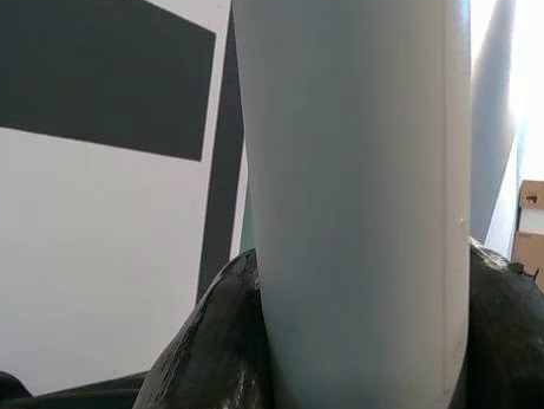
Point [69, 135] — depth?
[A] 49 inches
[B] 25 inches
[C] 13 inches

B

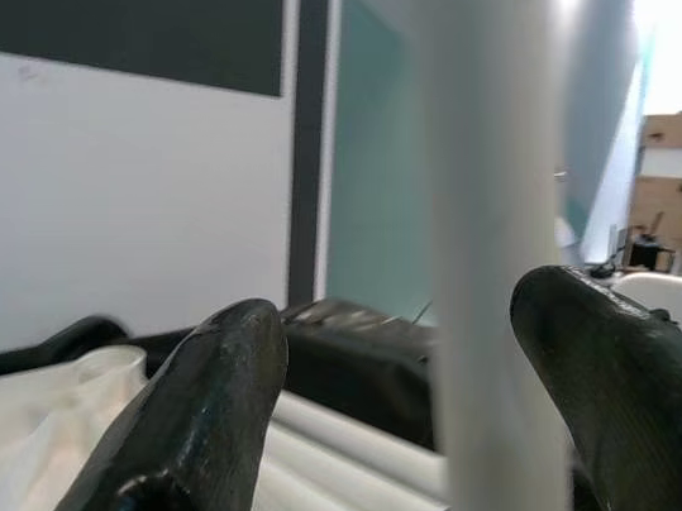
Point [291, 139] — depth?
[A] 46 inches
[B] 66 inches
[C] 32 inches
[D] 23 inches

C

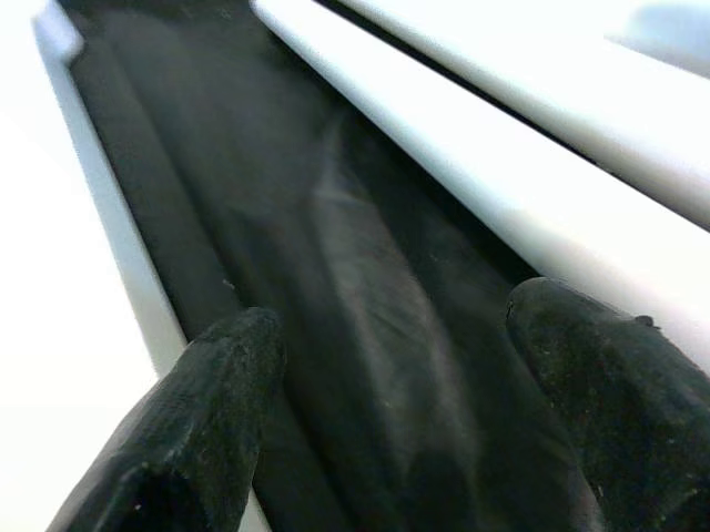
Point [253, 412] — depth?
[A] 3 inches
[B] 5 inches
[C] 17 inches
[D] 10 inches

A

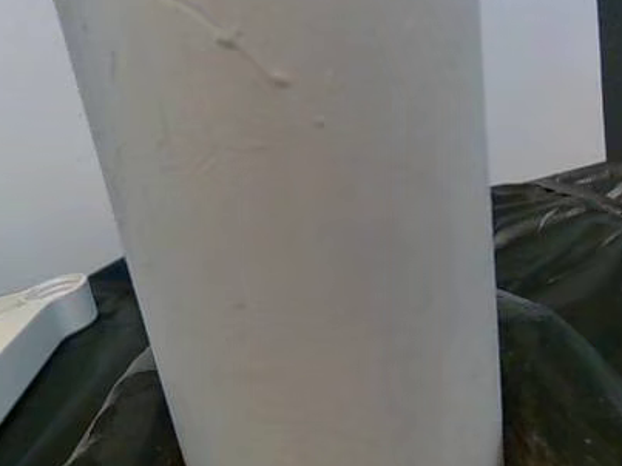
Point [238, 361] — depth?
[A] 3 inches
[B] 5 inches
[C] 2 inches

C

